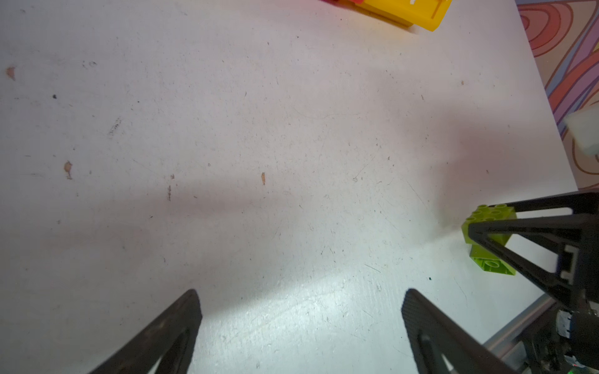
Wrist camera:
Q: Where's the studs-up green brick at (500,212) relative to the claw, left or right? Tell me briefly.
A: Should be right.
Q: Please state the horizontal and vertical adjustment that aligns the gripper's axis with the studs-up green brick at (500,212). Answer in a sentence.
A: Move 20.8 cm right and 3.5 cm down.
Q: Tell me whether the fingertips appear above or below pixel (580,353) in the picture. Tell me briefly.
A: In the picture, the fingertips are above pixel (580,353).
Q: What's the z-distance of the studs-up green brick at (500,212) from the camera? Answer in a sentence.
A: Its depth is about 21.7 cm.
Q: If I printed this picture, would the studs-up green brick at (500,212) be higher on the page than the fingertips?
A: Yes.
